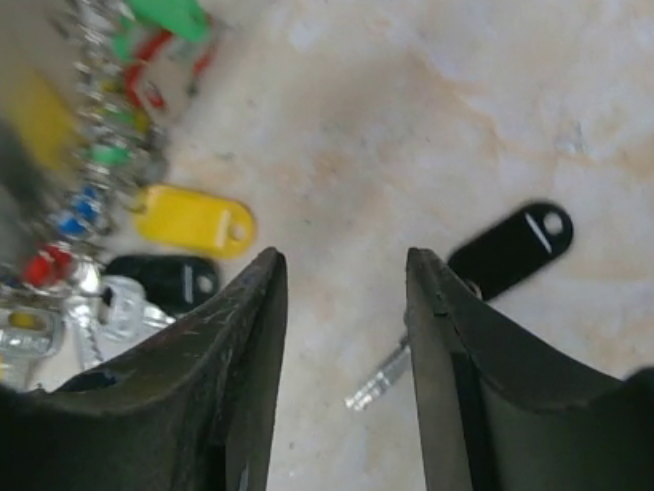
Suppose the picture is mirrored left-to-right. Is the black-tagged key seen at <531, 237> then to the right or left of the yellow tag seen at <186, 218>?
Left
Switching this landscape shot to portrait by rotating it 90 degrees to the right, is the yellow tag seen at <186, 218> below or above the black-tagged key seen at <531, 237>?
Above
